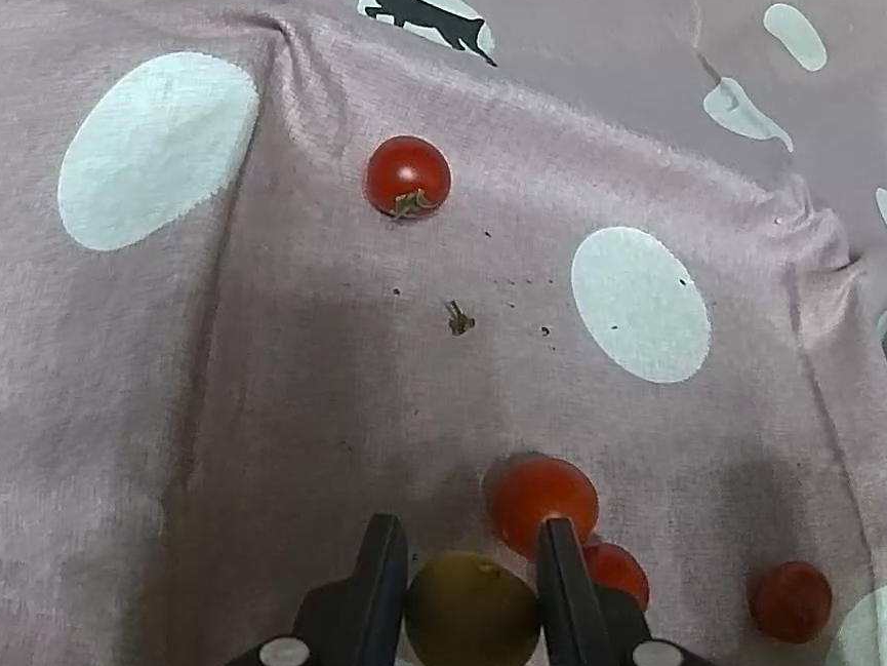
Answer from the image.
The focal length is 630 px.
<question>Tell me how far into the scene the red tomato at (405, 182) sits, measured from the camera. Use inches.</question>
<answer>~7.5 inches</answer>
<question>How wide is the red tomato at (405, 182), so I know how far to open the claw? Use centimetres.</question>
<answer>~2.8 centimetres</answer>
